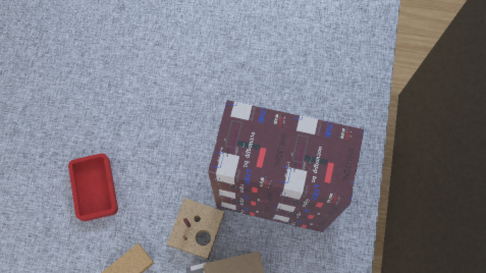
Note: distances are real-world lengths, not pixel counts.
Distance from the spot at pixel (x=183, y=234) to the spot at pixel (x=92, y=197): 18.1 cm
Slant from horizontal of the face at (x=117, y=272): 0 deg
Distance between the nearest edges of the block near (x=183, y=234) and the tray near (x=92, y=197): 10.6 cm
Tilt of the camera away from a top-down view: 19 deg
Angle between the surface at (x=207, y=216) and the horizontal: 0 deg
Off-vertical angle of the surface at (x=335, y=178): 90 deg
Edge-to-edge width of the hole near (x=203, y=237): 2.7 cm
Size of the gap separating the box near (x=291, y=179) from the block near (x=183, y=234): 0.6 cm
